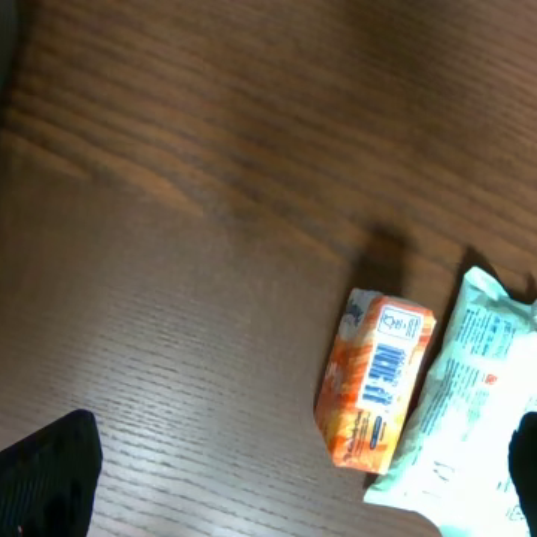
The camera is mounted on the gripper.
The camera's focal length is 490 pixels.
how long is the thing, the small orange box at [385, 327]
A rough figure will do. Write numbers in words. seven centimetres
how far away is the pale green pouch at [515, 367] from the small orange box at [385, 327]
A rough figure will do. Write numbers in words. eight centimetres
